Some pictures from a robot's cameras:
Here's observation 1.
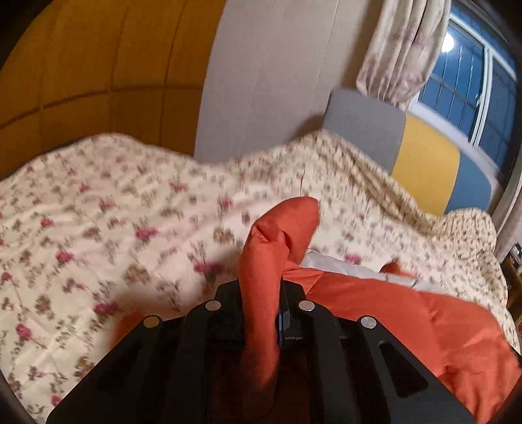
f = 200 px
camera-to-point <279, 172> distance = 512 millimeters
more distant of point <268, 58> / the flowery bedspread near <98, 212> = point <268, 58>
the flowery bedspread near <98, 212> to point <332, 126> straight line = 905 millimeters
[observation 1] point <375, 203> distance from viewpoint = 791 millimeters
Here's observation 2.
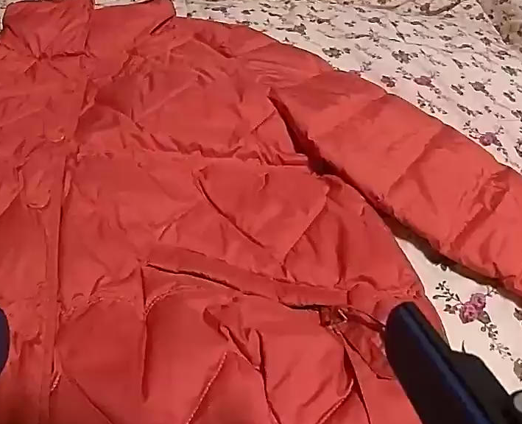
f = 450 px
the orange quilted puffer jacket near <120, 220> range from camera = 295 millimeters
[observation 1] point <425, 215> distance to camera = 664 millimeters
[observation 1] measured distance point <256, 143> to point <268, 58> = 618 millimeters
